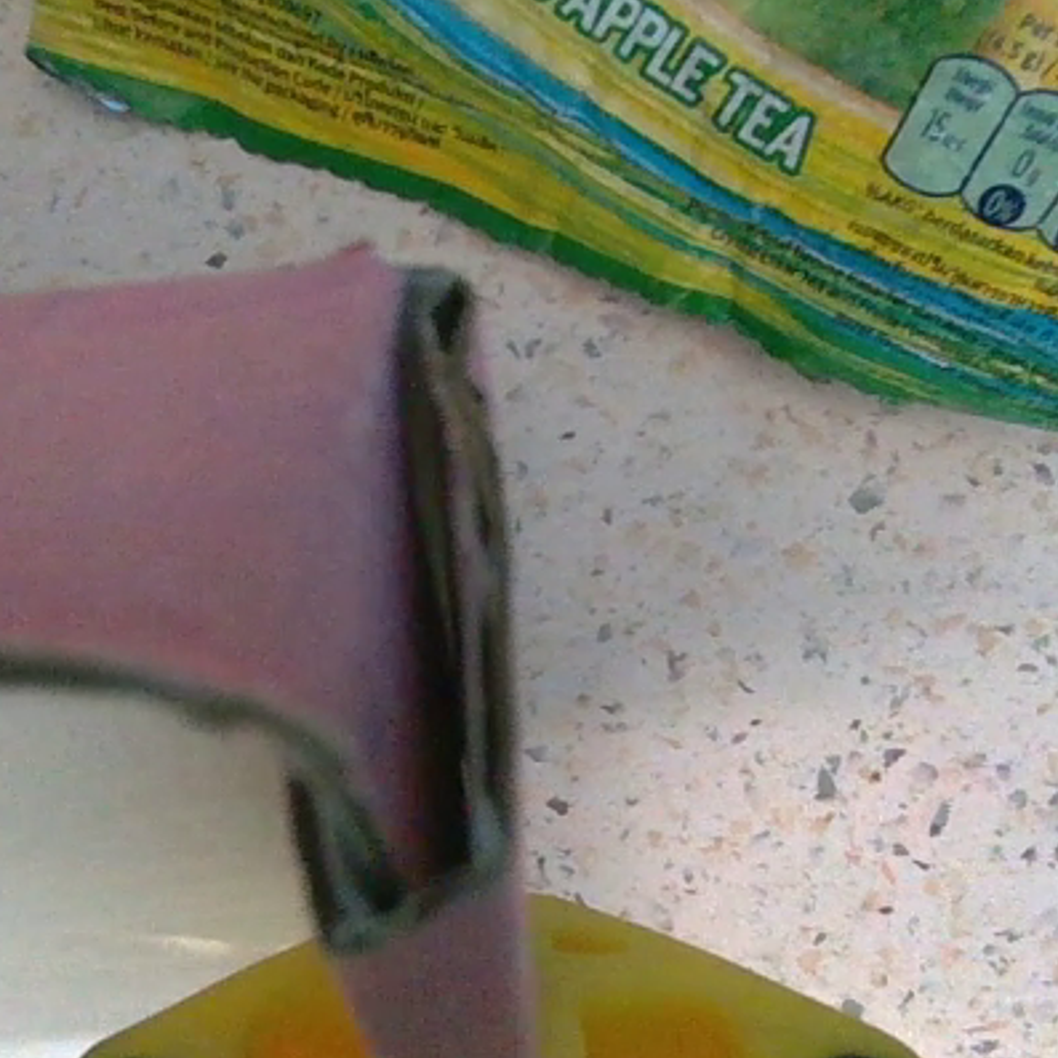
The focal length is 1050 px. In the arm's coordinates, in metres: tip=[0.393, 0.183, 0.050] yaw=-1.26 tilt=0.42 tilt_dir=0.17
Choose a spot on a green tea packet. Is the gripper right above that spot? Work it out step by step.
Green tea packet: at (739, 97)
Going straight down, the gripper lands at: (470, 821)
Error right in the image ≈ 0.026 m
Error up in the image ≈ 0.080 m
Image right, in the arm's axes = (cos(yaw), sin(yaw)) = (cos(-1.26), sin(-1.26)) = (0.306, -0.952)
Image up, in the arm's axes = (-sin(yaw), cos(yaw)) = (0.952, 0.306)
Move = error right × image right + error up × image up = 0.026 × (0.306, -0.952) + 0.080 × (0.952, 0.306) = (0.084, 0.000) m
Target = tip + move = (0.393, 0.183) + (0.084, 0.000) = (0.477, 0.183) m
Length of the move = √(0.084² + 0.000²) = 0.084 m
Lined up (within 0.02 m)? 0.084 ≥ 0.02, so no
